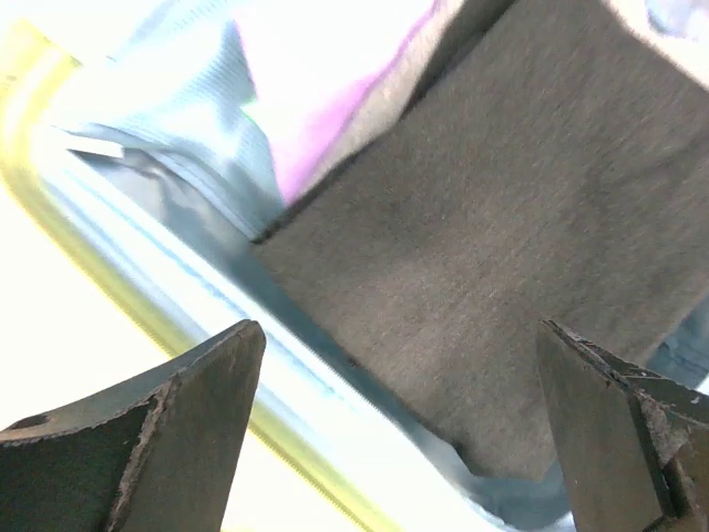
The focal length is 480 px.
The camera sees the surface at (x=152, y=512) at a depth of 8 cm.
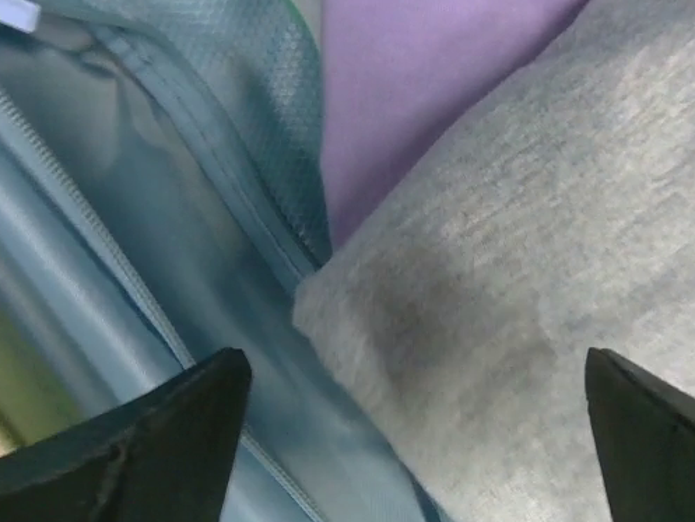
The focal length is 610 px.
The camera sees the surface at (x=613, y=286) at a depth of 17 cm.
